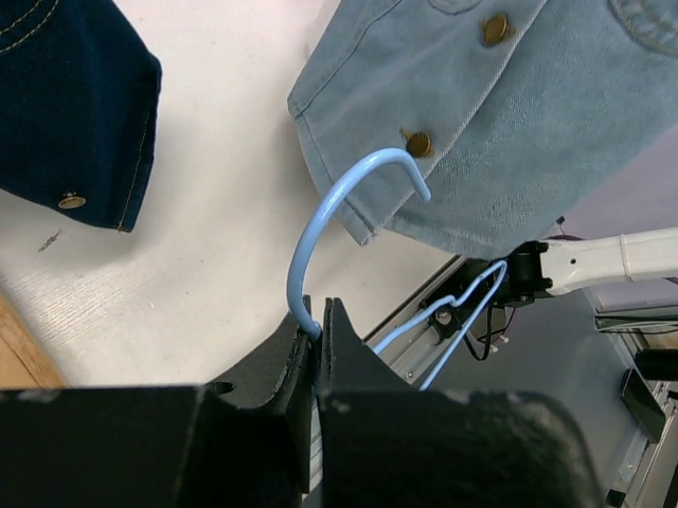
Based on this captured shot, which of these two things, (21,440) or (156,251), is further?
(156,251)

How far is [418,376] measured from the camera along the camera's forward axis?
1.933 ft

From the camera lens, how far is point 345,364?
86 millimetres

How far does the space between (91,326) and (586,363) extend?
32.06 inches

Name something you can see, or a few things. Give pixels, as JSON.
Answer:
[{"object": "hanger", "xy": [293, 270]}]

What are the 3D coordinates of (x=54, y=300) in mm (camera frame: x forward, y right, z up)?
(399, -273, -40)

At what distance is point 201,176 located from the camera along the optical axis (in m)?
0.496

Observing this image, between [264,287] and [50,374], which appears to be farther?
[264,287]

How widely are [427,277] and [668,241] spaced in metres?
0.294

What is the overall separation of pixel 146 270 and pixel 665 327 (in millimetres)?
904

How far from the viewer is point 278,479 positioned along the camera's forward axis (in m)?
0.065

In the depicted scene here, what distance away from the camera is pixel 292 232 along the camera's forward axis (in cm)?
53.8

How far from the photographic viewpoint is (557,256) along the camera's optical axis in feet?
1.693

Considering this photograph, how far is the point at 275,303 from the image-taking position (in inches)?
19.96

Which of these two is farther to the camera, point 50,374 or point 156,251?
point 156,251

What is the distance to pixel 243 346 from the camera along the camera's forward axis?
0.477 m

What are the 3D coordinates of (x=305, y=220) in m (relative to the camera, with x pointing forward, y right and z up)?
(0.551, -0.041, 0.050)

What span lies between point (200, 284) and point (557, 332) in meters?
0.636
